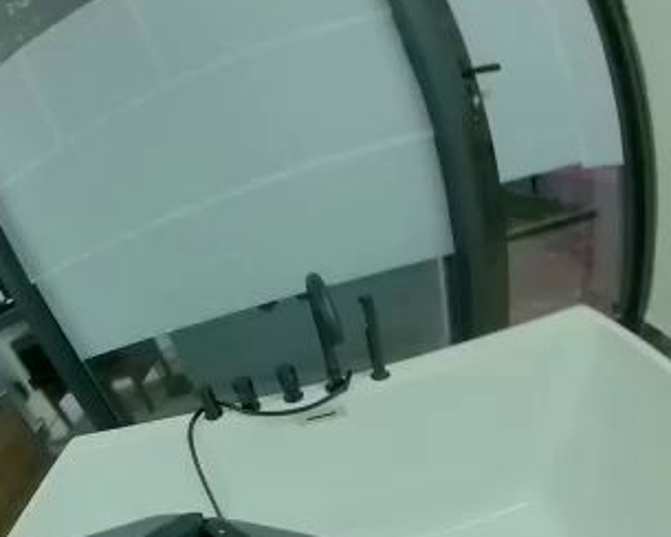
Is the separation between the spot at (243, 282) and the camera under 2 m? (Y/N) Y
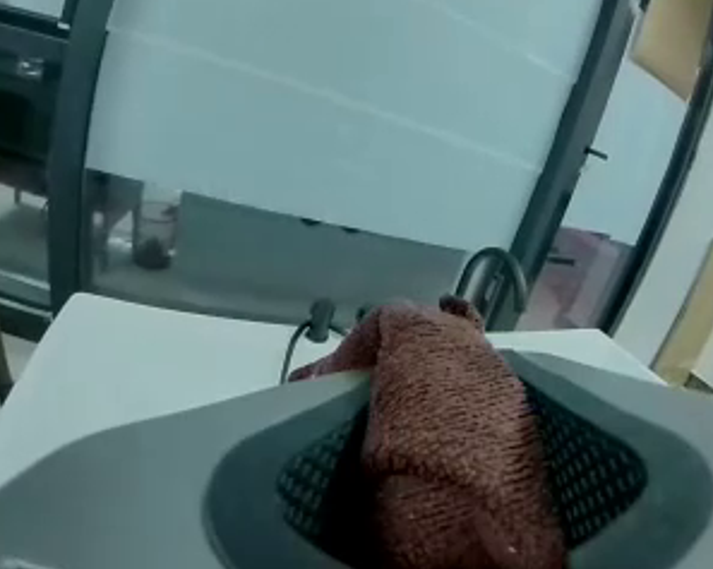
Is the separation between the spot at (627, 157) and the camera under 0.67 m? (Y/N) N
